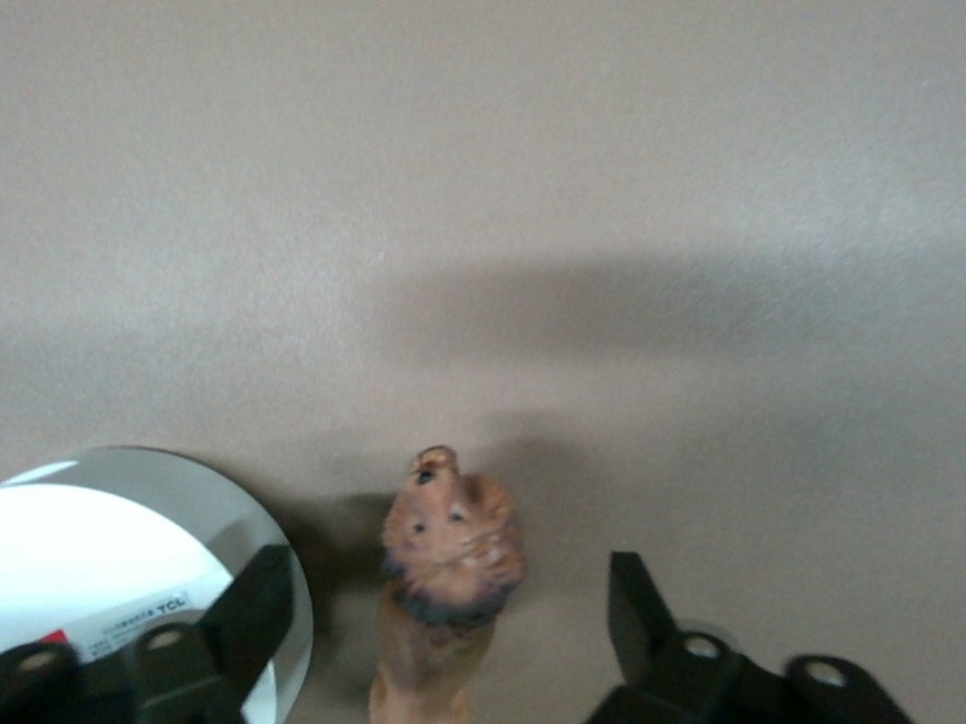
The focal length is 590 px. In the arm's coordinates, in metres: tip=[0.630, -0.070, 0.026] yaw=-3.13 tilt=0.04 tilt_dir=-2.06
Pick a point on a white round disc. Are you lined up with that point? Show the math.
White round disc: at (91, 551)
Spot straight below the gripper: (451, 589)
Offset right in the image ≈ -0.096 m
Offset up in the image ≈ 0.015 m
Image right, in the arm's axes = (cos(yaw), sin(yaw)) = (cos(-3.13), sin(-3.13)) = (-1.000, -0.012)
Image up, in the arm's axes = (-sin(yaw), cos(yaw)) = (0.012, -1.000)
Move = offset right * image right + offset up * image up = -0.096 * (-1.000, -0.012) + 0.015 * (0.012, -1.000) = (0.096, -0.014) m
Goal = tip + move = (0.630, -0.070) + (0.096, -0.014) = (0.726, -0.084) m
Distance to move = sqrt(0.096^2 + (-0.014)^2) = 0.097 m
Lined up (within 0.02 m)? 0.097 >= 0.02, so no
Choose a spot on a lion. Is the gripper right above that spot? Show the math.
Lion: at (446, 573)
Spot straight below the gripper: (451, 589)
Offset right in the image ≈ 0.002 m
Offset up in the image ≈ 0.023 m
Image right, in the arm's axes = (cos(yaw), sin(yaw)) = (cos(-3.13), sin(-3.13)) = (-1.000, -0.012)
Image up, in the arm's axes = (-sin(yaw), cos(yaw)) = (0.012, -1.000)
Move = offset right * image right + offset up * image up = 0.002 * (-1.000, -0.012) + 0.023 * (0.012, -1.000) = (-0.002, -0.023) m
Goal = tip + move = (0.630, -0.070) + (-0.002, -0.023) = (0.628, -0.093) m
Distance to move = sqrt((-0.002)^2 + (-0.023)^2) = 0.023 m
Lined up (within 0.02 m)? 0.023 >= 0.02, so no
